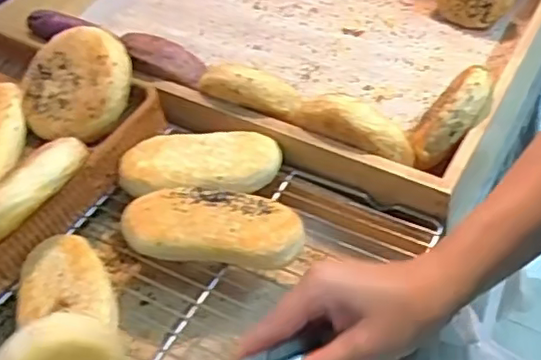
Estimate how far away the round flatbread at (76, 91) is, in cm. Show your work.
Opposite edges: (86, 25), (86, 143)
Physical span ≈ 11.6 cm
Apparent span = 143 - 25 = 118 px
Focal length ≈ 610 px
Depth = focal length · physical span / apparent span = 610 · 11.6 / 118 = 60.0 cm
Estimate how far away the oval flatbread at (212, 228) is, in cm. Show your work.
Opposite edges: (121, 218), (305, 238)
Physical span ≈ 15.6 cm
Apparent span = √((305 - 121)² + (238 - 218)²) = 185 px
Depth = focal length · physical span / apparent span = 610 · 15.6 / 185 = 51.4 cm
